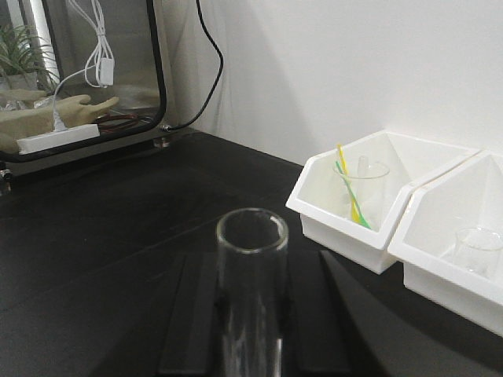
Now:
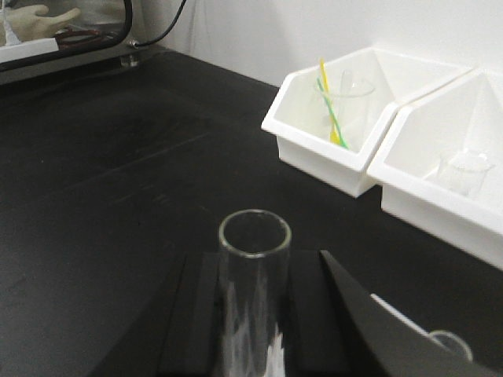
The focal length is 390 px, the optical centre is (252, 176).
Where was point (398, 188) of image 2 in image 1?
[416, 266]
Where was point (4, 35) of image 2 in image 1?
[53, 123]
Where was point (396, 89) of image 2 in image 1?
[410, 168]
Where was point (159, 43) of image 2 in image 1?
[189, 126]
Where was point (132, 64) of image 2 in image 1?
[164, 144]
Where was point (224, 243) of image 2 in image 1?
on the gripper
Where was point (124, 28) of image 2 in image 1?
[158, 114]
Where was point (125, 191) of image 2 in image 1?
[161, 267]
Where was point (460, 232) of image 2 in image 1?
[480, 310]
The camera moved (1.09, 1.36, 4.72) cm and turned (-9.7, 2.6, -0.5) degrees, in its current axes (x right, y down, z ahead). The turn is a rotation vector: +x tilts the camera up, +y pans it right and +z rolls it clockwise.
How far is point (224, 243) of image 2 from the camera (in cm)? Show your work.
Match in image 1: it moves with the camera, so can't triangulate
Depth ~ 9.7 cm
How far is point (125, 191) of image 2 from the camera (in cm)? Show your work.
Match in image 1: (161, 267)
Lens distortion: small
Corrected for the turn = (161, 267) rotated by (9.7, -2.6, 0.5) degrees = (144, 199)
Disparity in x = 144 - 125 = 19 px
Pixels from centre = 144 - 252 = -108 px
Depth = (focal length * move right - pixels from centre * move ahead) / disparity = (390 * 1.09 - (-108) * 4.72) / 19 = (425.1 - (-509.76)) / 19 = 934.86 / 19 = 49.2 cm
